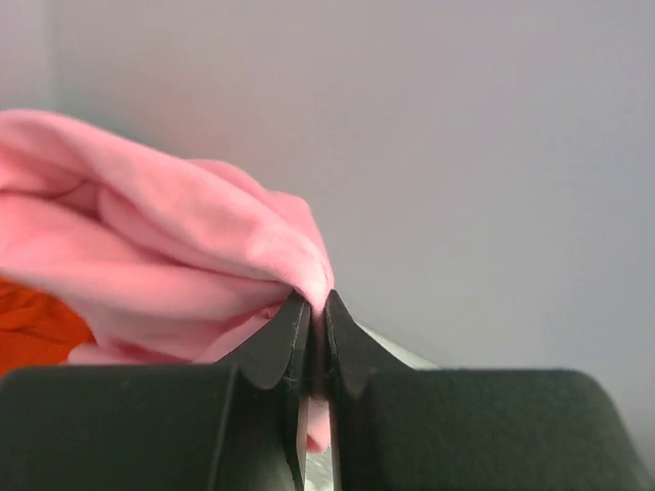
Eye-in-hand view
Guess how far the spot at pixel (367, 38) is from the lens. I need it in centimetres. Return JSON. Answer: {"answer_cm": 33.6}
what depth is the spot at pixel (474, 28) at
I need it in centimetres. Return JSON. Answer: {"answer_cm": 31.0}
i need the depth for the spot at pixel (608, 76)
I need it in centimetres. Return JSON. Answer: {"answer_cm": 31.0}
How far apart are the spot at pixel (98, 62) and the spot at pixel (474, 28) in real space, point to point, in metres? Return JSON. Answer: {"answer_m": 0.379}
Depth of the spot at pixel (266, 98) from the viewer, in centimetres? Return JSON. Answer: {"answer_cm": 40.4}
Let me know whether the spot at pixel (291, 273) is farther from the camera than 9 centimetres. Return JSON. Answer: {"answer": true}
